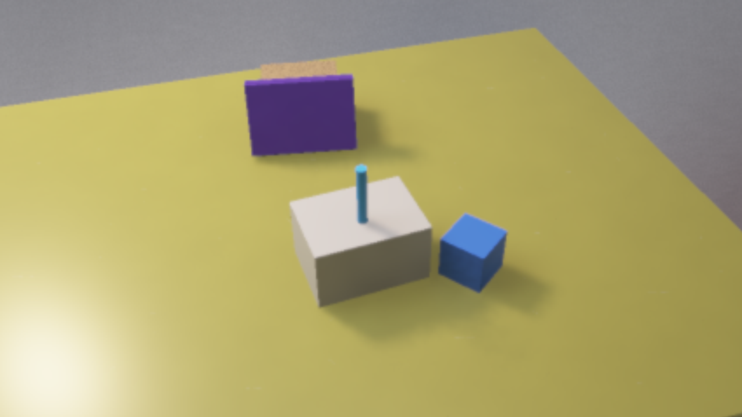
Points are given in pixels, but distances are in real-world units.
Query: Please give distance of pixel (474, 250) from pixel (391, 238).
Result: 72 mm
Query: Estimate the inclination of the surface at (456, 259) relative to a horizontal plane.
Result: 90°
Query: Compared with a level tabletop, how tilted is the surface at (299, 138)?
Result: 74°
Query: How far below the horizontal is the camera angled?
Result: 40°
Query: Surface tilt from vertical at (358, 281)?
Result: 0°
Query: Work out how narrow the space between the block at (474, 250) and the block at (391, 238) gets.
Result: 9 mm
